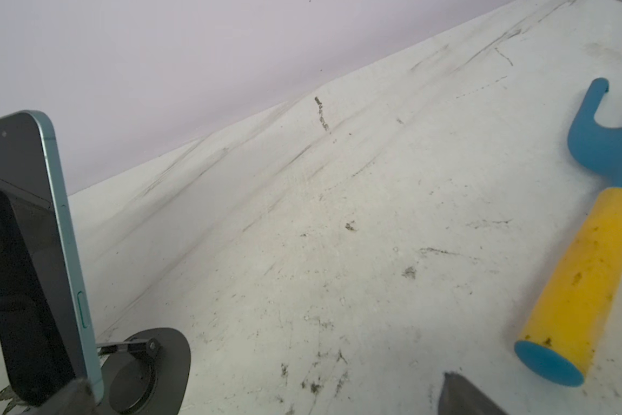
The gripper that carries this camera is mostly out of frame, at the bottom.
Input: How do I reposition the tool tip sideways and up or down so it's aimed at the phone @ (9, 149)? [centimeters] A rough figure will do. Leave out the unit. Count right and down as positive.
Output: [-13, -2]
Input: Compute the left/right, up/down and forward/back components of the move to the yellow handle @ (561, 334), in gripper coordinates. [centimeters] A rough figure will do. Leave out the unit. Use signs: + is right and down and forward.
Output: [+13, +3, +5]
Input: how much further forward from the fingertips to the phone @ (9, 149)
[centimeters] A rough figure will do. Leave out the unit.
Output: 11
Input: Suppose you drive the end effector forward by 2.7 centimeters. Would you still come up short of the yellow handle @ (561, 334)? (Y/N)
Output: Y.
